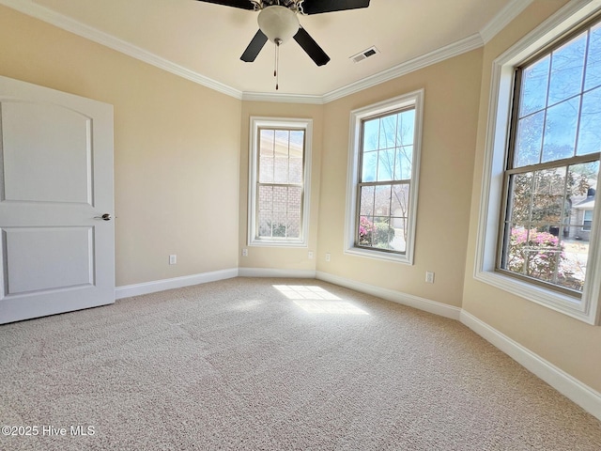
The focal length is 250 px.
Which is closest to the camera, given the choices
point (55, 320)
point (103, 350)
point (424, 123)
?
point (103, 350)

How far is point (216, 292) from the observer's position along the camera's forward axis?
3.13 m

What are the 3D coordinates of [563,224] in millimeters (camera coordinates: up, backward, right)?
(10, -1731, 1812)

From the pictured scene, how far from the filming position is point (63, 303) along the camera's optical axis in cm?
237

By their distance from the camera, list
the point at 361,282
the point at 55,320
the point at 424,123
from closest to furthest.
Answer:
the point at 55,320 → the point at 424,123 → the point at 361,282

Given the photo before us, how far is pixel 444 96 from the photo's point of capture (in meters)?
2.59

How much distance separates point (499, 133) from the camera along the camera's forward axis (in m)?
2.16

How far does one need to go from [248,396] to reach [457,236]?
7.70ft

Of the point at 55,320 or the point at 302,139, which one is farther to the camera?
the point at 302,139

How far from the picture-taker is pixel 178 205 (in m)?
3.24

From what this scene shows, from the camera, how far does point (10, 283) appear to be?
84.2 inches

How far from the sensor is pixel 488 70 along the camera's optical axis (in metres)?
2.25

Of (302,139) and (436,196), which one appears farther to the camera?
(302,139)

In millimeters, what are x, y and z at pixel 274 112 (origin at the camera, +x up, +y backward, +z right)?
(1673, -3721, -382)

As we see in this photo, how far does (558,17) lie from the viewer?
1646mm

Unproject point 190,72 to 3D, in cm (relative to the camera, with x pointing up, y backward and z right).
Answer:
(191, -315, -138)

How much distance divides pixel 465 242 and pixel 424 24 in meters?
2.03

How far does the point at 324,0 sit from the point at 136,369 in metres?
2.69

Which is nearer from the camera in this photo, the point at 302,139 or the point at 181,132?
the point at 181,132

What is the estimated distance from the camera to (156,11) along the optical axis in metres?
2.17

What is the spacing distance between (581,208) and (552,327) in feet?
2.64

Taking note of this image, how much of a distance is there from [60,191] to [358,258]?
3.26m

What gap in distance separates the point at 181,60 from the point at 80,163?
5.25ft
